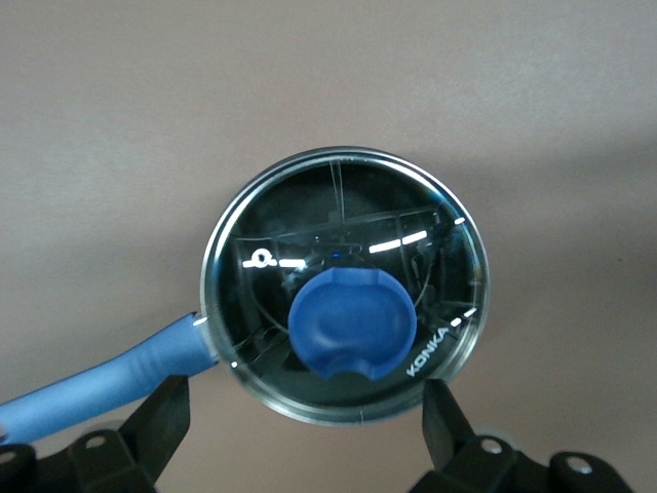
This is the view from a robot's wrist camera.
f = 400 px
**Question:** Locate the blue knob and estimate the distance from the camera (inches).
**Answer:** x=351, y=326, 8 inches

